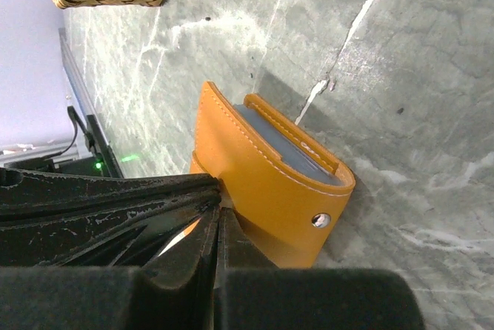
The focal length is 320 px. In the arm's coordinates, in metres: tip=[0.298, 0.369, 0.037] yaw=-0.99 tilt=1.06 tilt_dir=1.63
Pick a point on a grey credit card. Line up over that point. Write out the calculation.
Grey credit card: at (296, 159)
Spot straight below the gripper: (221, 213)
Offset right in the picture ≈ 0.031 m
Offset up in the picture ≈ 0.034 m
Picture right, in the arm's axes = (cos(yaw), sin(yaw)) = (cos(-0.99), sin(-0.99)) = (0.549, -0.836)
Picture up, in the arm's axes = (-sin(yaw), cos(yaw)) = (0.836, 0.549)
Move = offset right × picture right + offset up × picture up = 0.031 × (0.549, -0.836) + 0.034 × (0.836, 0.549) = (0.045, -0.007) m
Goal = tip + move = (0.298, 0.369) + (0.045, -0.007) = (0.343, 0.362) m
Distance to move = √(0.045² + (-0.007)²) = 0.046 m
Lined up already (within 0.02 m)? 0.046 ≥ 0.02, so no
